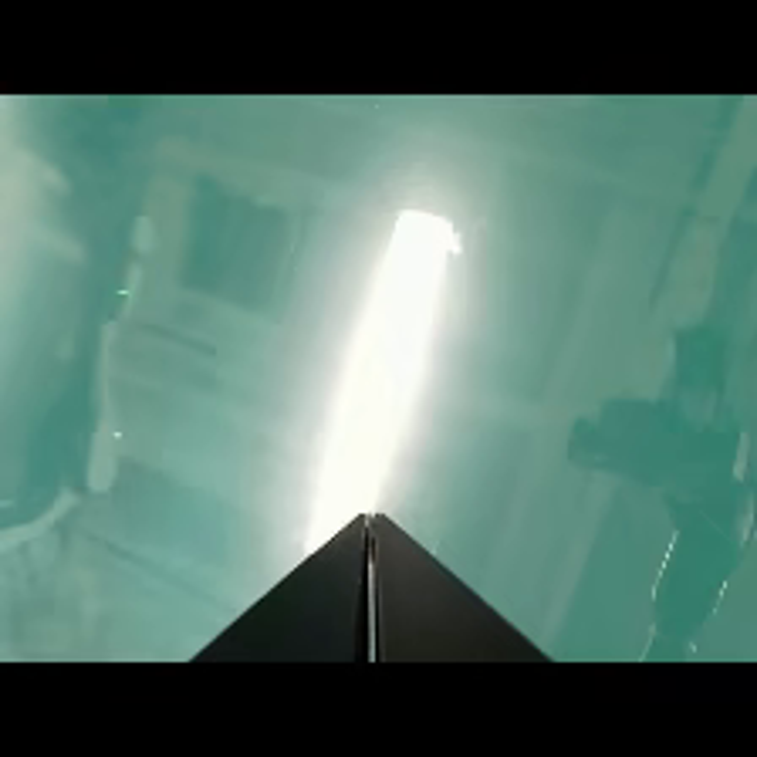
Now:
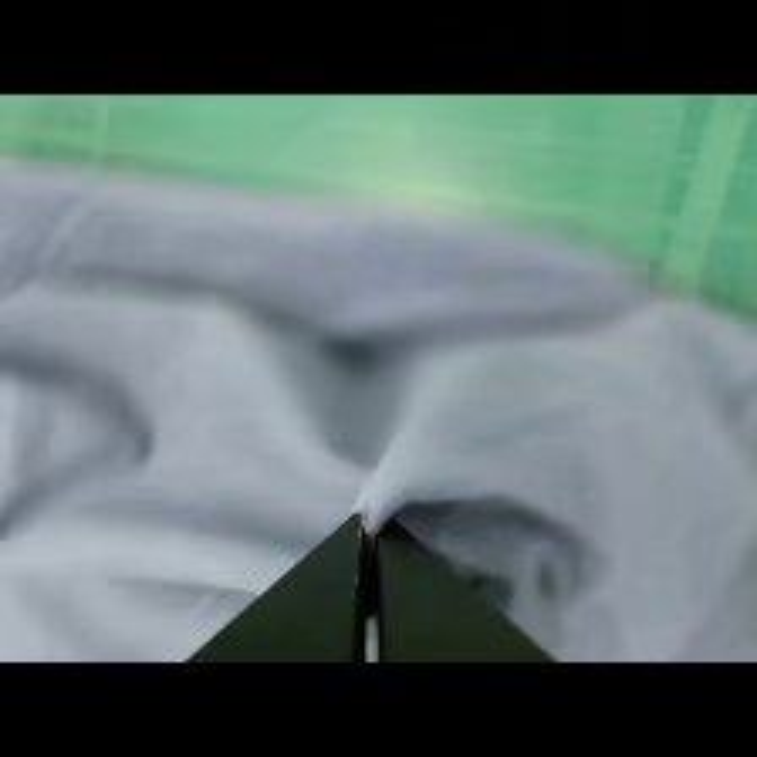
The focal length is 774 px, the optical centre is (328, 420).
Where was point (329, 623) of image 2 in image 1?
on the gripper
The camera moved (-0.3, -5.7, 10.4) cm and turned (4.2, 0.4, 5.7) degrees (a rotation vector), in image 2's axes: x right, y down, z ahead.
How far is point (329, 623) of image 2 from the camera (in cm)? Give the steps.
Match in image 1: it moves with the camera, so can't triangulate
Depth ≈ 11.8 cm
